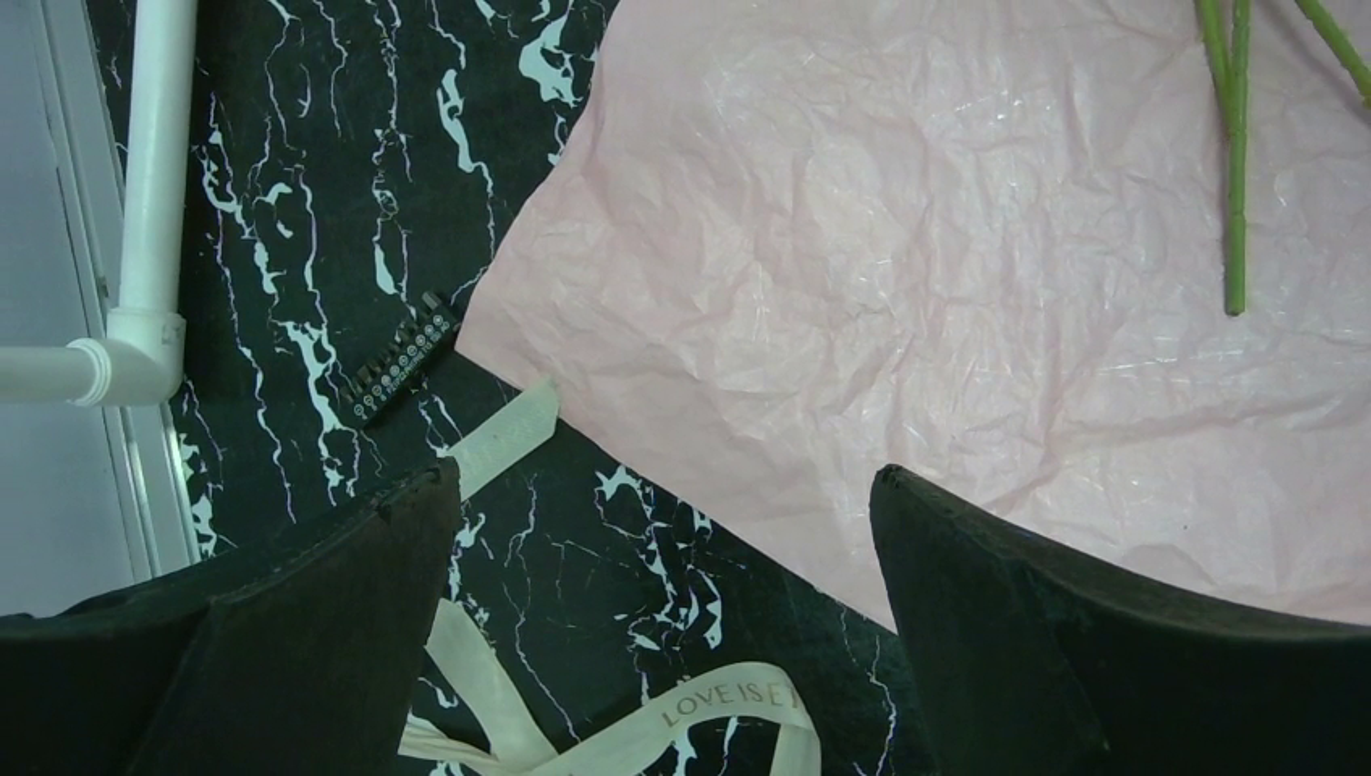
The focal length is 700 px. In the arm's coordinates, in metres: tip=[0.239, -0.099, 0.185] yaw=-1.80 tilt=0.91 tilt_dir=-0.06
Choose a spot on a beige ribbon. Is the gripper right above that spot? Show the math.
Beige ribbon: at (710, 710)
Spot straight below the gripper: (746, 439)
Error right in the image ≈ -0.016 m
Error up in the image ≈ -0.124 m
Image right, in the arm's axes = (cos(yaw), sin(yaw)) = (cos(-1.80), sin(-1.80)) = (-0.227, -0.974)
Image up, in the arm's axes = (-sin(yaw), cos(yaw)) = (0.974, -0.227)
Move = error right × image right + error up × image up = -0.016 × (-0.227, -0.974) + (-0.124) × (0.974, -0.227) = (-0.117, 0.044) m
Target = tip + move = (0.239, -0.099) + (-0.117, 0.044) = (0.122, -0.055) m
Distance to move = √((-0.117)² + 0.044²) = 0.125 m
Lined up (within 0.02 m)? 0.125 ≥ 0.02, so no
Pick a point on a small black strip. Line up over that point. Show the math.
Small black strip: at (401, 356)
Spot straight below the gripper: (746, 439)
Error right in the image ≈ -0.168 m
Error up in the image ≈ 0.039 m
Image right, in the arm's axes = (cos(yaw), sin(yaw)) = (cos(-1.80), sin(-1.80)) = (-0.227, -0.974)
Image up, in the arm's axes = (-sin(yaw), cos(yaw)) = (0.974, -0.227)
Move = error right × image right + error up × image up = -0.168 × (-0.227, -0.974) + 0.039 × (0.974, -0.227) = (0.076, 0.155) m
Target = tip + move = (0.239, -0.099) + (0.076, 0.155) = (0.315, 0.056) m
Distance to move = √(0.076² + 0.155²) = 0.173 m
Lined up before moving (within 0.02 m)? 0.173 ≥ 0.02, so no
